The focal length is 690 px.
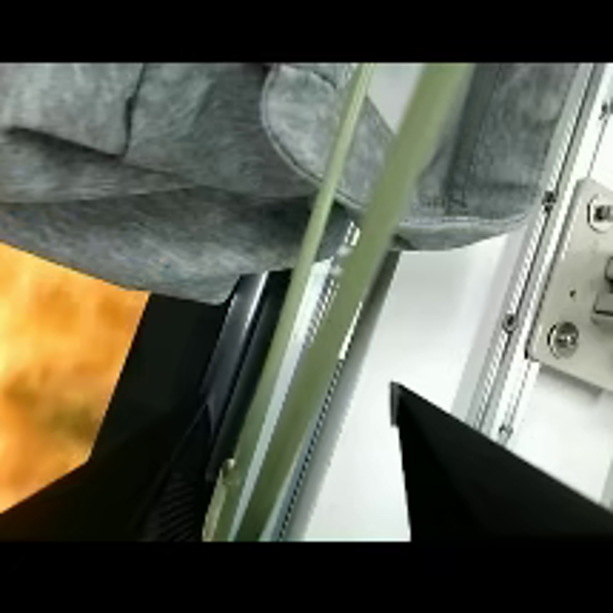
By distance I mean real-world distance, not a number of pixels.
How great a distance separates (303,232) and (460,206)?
0.063 meters

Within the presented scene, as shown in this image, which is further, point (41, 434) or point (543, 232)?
point (543, 232)

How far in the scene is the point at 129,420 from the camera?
10.95 inches

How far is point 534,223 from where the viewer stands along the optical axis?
14.41 inches

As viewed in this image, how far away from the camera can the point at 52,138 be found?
7.92 inches

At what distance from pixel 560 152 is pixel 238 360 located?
0.206 metres

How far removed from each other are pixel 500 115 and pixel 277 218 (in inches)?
3.75

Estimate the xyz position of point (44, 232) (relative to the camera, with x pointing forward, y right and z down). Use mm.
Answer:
(227, -88, -25)

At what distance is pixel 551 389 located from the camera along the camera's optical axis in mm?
386

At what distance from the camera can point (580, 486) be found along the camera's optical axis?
406 mm

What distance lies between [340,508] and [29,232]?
194mm

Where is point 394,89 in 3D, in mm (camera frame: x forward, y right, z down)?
(319, 41, -100)

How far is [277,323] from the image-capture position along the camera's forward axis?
1.004 feet

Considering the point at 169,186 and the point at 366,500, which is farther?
the point at 366,500

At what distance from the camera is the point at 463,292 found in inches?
13.90

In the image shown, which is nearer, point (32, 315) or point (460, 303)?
point (32, 315)

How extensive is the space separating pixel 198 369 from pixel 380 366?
92 millimetres

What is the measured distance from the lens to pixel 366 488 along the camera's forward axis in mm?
336

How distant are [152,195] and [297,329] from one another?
96 millimetres

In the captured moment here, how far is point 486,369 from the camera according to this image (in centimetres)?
36.2

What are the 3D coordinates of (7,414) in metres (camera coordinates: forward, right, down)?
(0.252, -0.112, 0.040)
